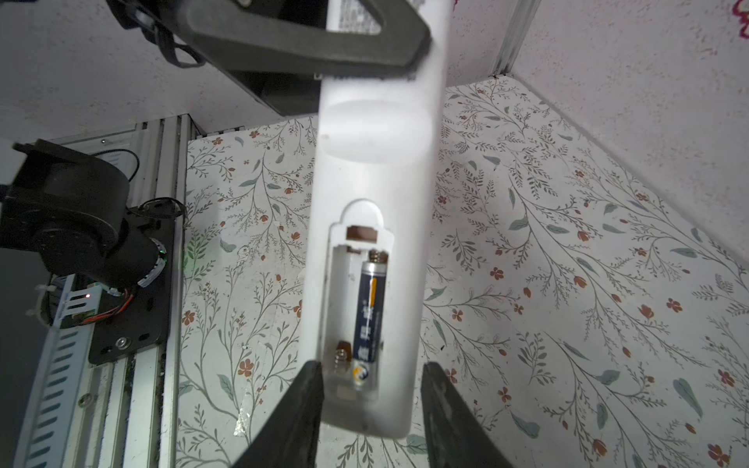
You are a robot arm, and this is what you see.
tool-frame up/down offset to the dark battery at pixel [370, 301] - up by 0.9 inches
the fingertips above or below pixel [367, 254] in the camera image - below
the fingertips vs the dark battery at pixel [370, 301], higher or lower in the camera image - lower
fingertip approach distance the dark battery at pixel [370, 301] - 0.5 inches
